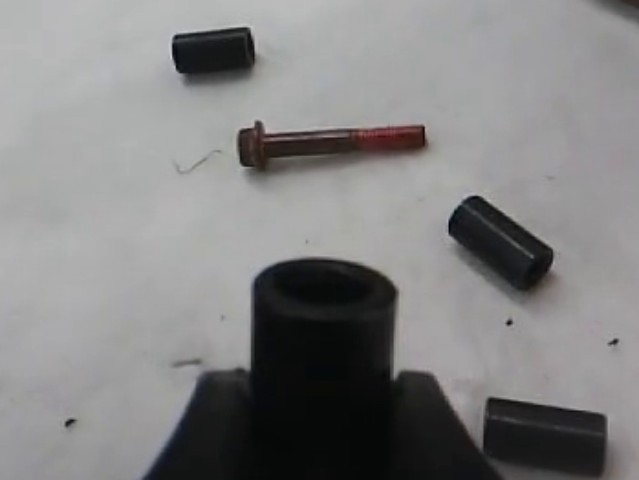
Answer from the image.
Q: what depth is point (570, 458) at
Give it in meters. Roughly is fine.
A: About 0.26 m
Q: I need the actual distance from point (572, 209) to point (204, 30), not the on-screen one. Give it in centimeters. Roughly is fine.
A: About 19 cm
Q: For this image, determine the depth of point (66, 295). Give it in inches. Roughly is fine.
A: About 13 in
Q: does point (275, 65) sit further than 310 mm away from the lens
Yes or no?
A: Yes
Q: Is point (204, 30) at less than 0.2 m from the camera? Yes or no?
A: No
